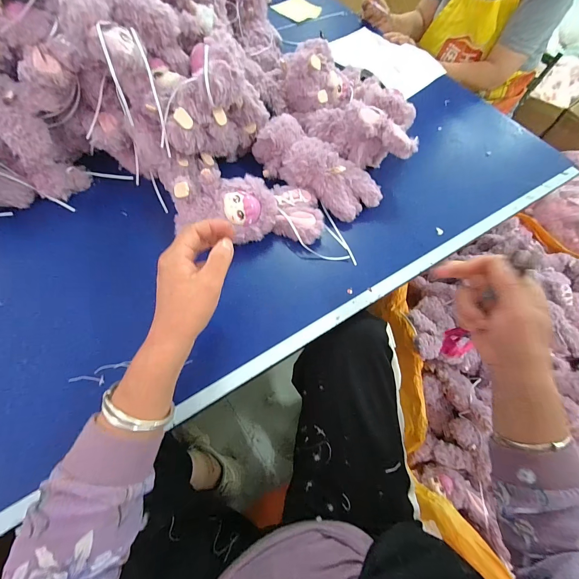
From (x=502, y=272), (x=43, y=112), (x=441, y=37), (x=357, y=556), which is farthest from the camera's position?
(x=441, y=37)

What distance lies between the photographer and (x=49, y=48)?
0.419 meters

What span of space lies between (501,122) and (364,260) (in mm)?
475

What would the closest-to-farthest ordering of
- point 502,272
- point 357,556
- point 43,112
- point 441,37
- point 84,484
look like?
1. point 84,484
2. point 502,272
3. point 357,556
4. point 43,112
5. point 441,37

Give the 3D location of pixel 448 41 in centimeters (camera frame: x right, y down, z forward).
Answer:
(45.3, -70.8, 83.9)

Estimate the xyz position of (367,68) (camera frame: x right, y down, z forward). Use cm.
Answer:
(17.8, -50.2, 66.8)

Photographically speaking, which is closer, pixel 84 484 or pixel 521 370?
pixel 84 484

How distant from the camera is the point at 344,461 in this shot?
409 millimetres

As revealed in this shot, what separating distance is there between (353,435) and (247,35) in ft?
2.548

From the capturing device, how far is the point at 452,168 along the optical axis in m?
0.603

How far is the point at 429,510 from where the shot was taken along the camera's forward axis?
0.647 metres

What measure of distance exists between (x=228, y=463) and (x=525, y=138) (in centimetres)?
97.3

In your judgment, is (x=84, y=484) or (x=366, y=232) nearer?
(x=84, y=484)

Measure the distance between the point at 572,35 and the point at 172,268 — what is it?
2.176 m

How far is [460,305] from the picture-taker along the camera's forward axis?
12.99 inches

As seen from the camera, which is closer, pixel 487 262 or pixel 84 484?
pixel 84 484

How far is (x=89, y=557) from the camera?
0.239 metres

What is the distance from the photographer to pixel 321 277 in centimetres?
44.6

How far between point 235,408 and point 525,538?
0.675 meters

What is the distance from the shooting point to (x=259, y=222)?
0.450 metres

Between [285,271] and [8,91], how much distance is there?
471 millimetres

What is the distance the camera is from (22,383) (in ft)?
1.186

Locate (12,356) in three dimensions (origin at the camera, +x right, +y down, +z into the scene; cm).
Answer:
(-35.9, 8.7, 38.1)
